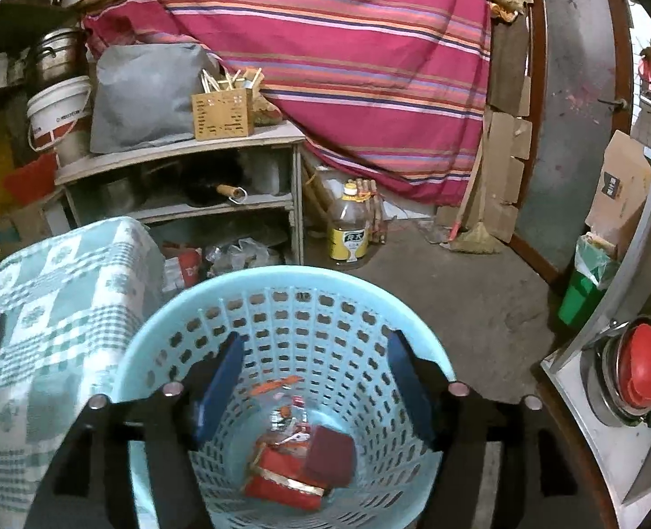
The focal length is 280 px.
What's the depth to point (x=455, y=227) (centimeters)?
126.6 cm.
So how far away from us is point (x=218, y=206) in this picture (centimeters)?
73.2 cm.
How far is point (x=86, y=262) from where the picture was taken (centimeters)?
28.6 cm.
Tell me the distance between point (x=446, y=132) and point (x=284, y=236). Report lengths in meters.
0.889 m.
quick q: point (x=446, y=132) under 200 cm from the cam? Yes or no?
Yes.
